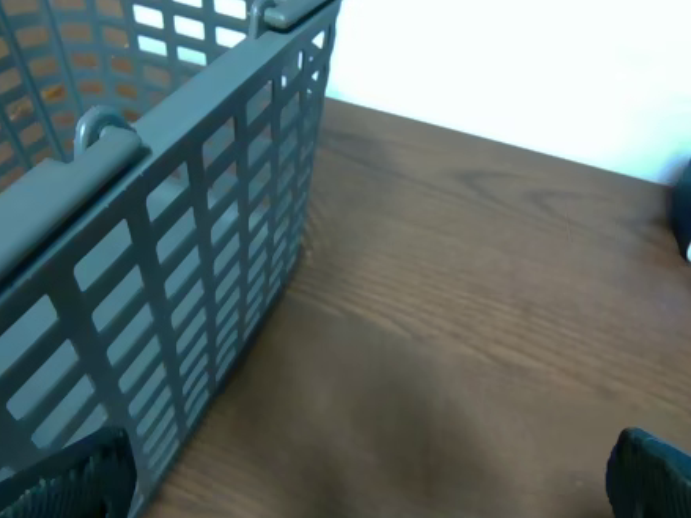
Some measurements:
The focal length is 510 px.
Prompt: is it lined up with the basket located at (x=65, y=307) within 3.9 centimetres or not
Response: No

Prompt: what's the forward distance to the basket located at (x=65, y=307) from the fingertips along the approach axis
Response: 6.0 centimetres

